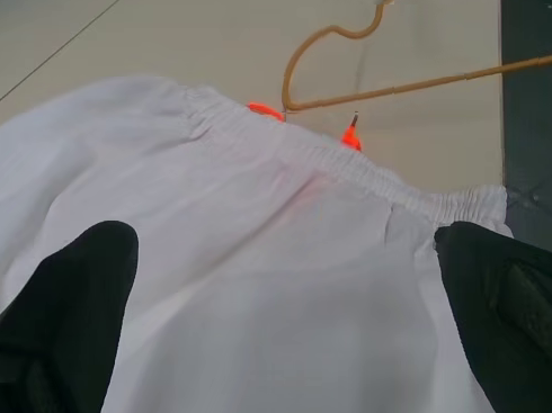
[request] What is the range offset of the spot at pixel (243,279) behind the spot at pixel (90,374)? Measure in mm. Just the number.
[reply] 136
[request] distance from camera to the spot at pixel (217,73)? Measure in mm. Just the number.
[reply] 360
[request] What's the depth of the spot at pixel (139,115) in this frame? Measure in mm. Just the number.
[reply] 294
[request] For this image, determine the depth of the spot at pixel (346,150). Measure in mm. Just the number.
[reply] 271
